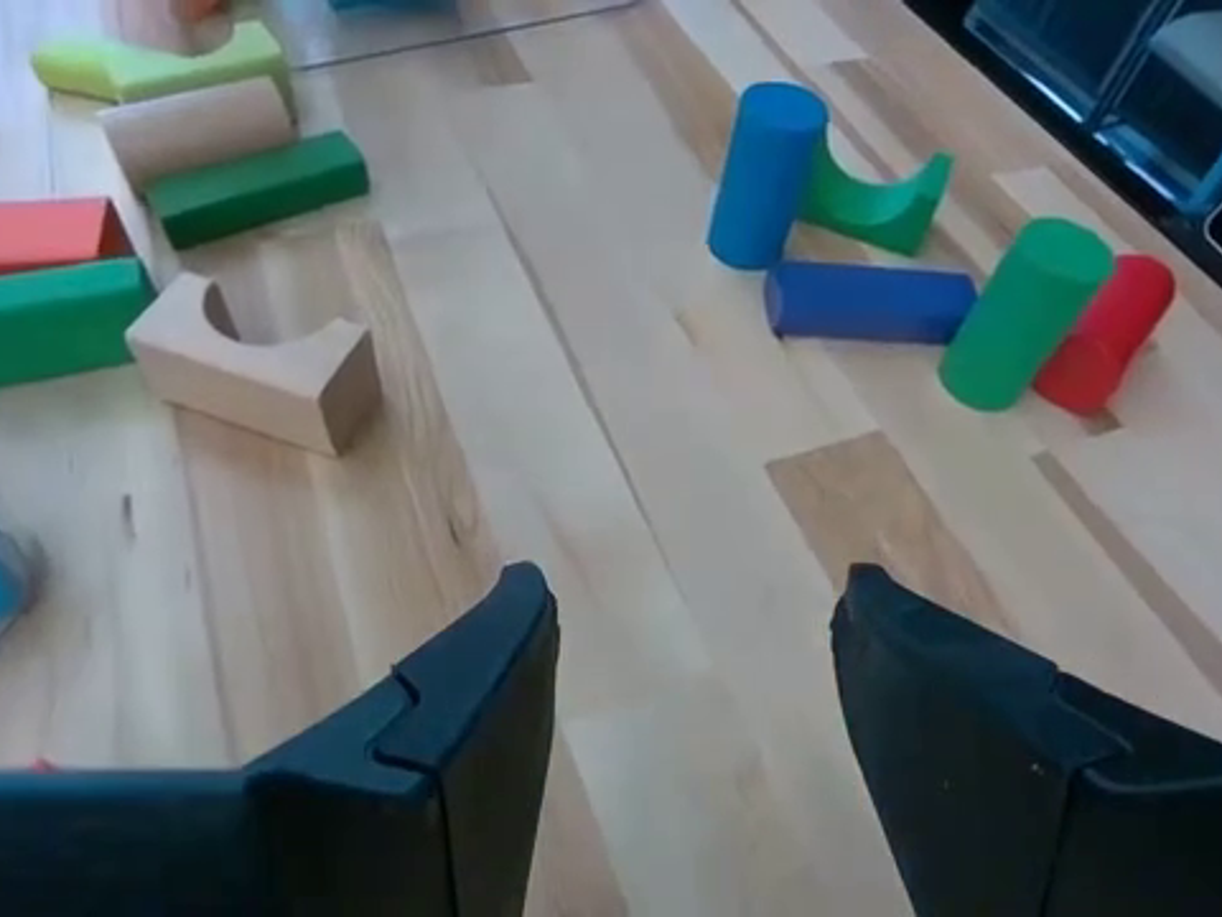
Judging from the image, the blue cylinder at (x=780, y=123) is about 6.4 cm long.
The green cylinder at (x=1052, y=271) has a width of 2.7 cm.
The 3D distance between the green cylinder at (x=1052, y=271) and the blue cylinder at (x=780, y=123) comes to 9.6 cm.
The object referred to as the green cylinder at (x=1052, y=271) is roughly 6.5 cm long.
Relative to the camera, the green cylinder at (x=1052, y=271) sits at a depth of 24.1 cm.
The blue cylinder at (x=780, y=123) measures 2.9 cm across.
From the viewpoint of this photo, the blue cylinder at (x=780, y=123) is 26.7 cm away.
